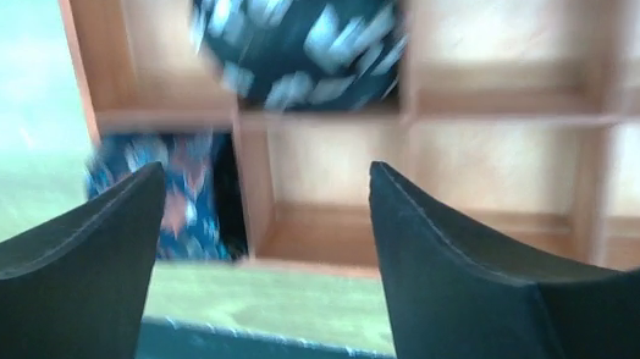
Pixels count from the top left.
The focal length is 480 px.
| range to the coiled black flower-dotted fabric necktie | 178 millimeters |
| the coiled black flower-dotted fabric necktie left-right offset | right 11 millimeters |
